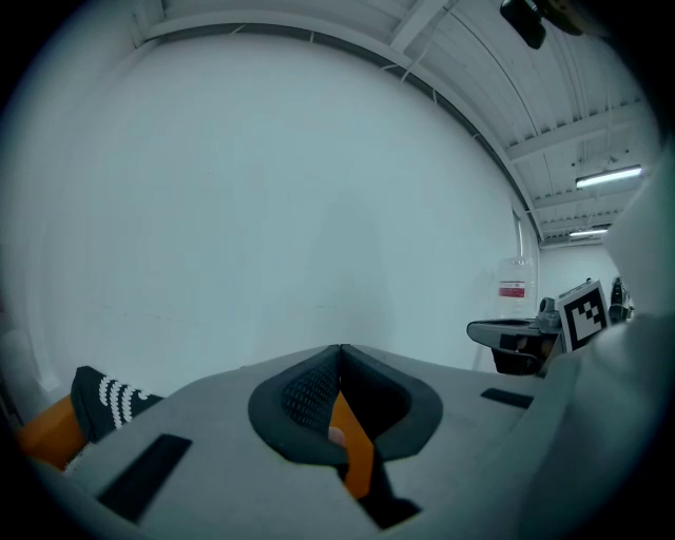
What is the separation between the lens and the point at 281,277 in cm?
45.1

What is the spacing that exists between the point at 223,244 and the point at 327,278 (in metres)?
0.327

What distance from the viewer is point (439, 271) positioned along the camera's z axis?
709 millimetres

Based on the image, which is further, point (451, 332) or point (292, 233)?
point (451, 332)

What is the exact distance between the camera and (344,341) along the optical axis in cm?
51.1

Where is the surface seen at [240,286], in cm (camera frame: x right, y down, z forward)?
(-27.1, 5.4, 40.8)

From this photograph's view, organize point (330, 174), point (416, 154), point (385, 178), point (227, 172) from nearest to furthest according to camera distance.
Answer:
1. point (227, 172)
2. point (330, 174)
3. point (385, 178)
4. point (416, 154)

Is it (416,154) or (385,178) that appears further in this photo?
(416,154)

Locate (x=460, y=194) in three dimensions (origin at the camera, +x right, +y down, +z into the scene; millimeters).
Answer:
(810, -481, 852)

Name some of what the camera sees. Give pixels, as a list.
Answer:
- red sign (510, 291)

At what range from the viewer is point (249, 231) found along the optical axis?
423 millimetres

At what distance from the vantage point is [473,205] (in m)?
0.916

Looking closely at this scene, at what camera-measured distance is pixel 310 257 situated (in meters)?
0.486

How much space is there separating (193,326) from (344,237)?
54.0 centimetres

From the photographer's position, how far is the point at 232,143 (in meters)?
0.401

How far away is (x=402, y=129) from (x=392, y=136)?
140 millimetres

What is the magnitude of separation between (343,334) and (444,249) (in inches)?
25.96

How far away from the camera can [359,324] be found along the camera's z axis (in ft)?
1.753
